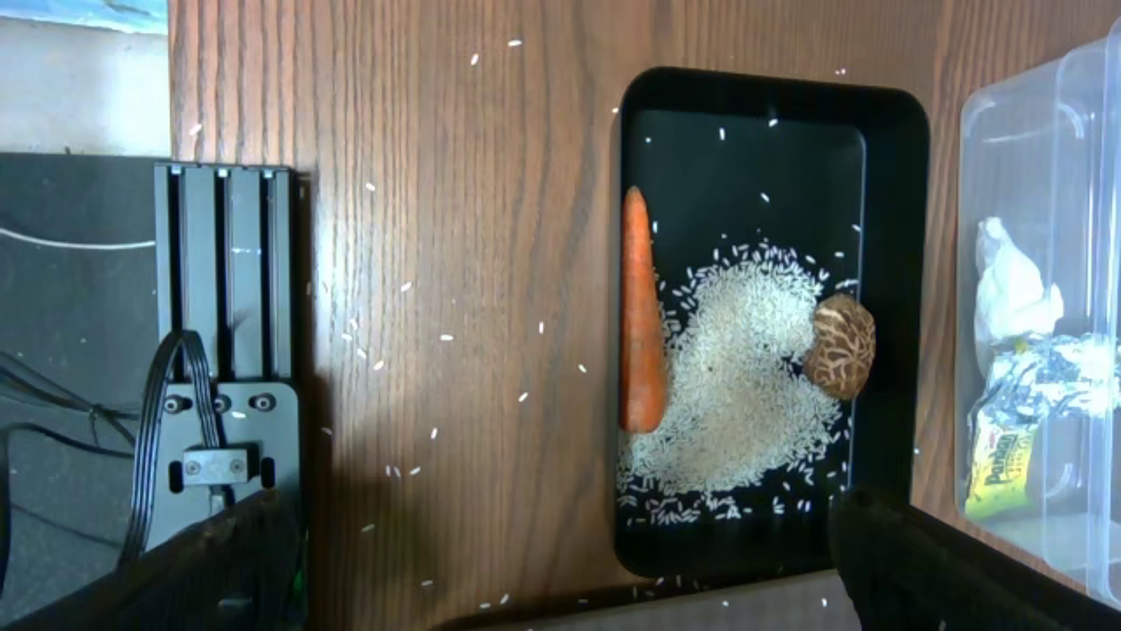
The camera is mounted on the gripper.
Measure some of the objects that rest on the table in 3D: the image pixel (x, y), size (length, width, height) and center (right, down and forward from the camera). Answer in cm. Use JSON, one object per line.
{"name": "black rectangular tray", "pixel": [832, 174], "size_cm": [29.8, 17.9, 3.4], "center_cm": [12.4, 1.5, 33.5]}

